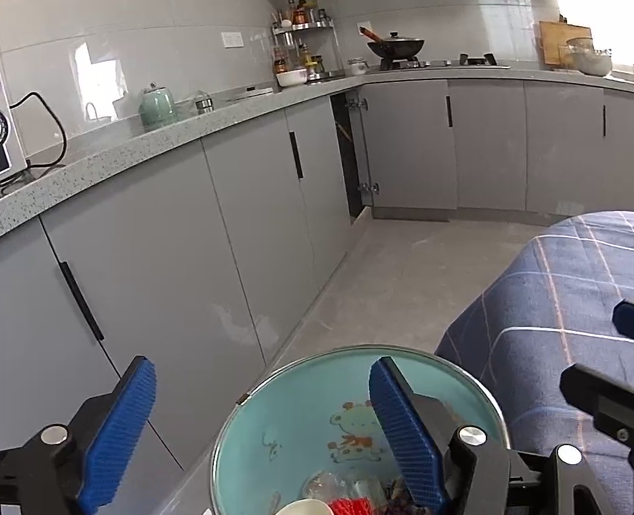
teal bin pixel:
x=255, y=450
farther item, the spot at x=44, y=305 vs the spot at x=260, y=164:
The spot at x=260, y=164.
